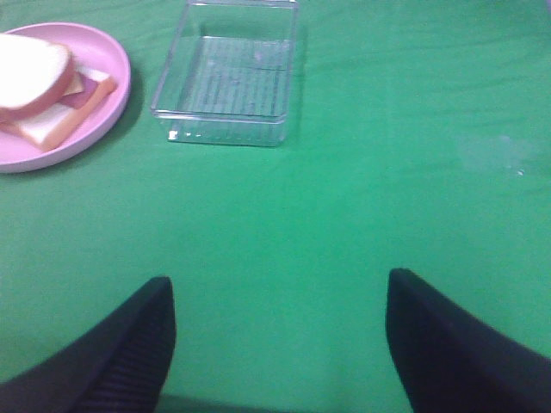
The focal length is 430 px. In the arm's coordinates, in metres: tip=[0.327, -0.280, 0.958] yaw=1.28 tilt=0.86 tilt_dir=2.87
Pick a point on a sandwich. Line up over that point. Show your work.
Sandwich: at (38, 89)
Spot straight below the gripper: (274, 380)
Gap right in the picture ≈ -0.228 m
Gap up in the picture ≈ 0.260 m
Picture right, in the arm's axes = (cos(yaw), sin(yaw)) = (cos(1.28), sin(1.28)) = (0.287, 0.958)
Picture up, in the arm's axes = (-sin(yaw), cos(yaw)) = (-0.958, 0.287)
Move = gap right · picture right + gap up · picture up = -0.228 · (0.287, 0.958) + 0.260 · (-0.958, 0.287) = (-0.315, -0.144) m
New position = tip + move = (0.327, -0.280) + (-0.315, -0.144) = (0.012, -0.424) m
Distance to move = √((-0.315)² + (-0.144)²) = 0.346 m
Lined up already (within 0.02 m)? 0.346 ≥ 0.02, so no
